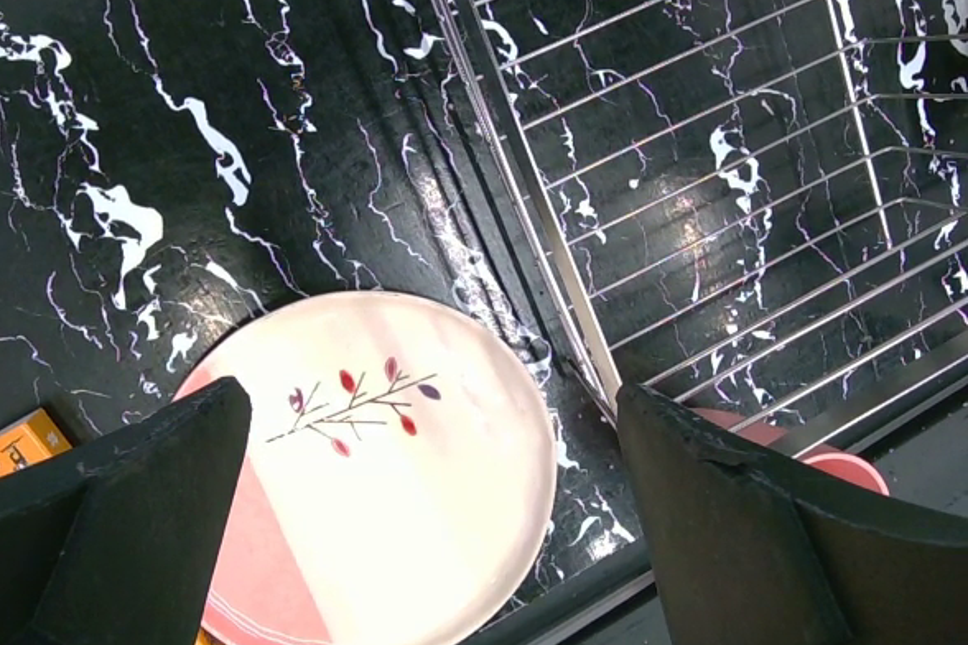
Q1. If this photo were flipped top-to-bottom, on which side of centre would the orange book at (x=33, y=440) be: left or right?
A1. left

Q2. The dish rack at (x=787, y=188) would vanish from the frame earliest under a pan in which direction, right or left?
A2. left

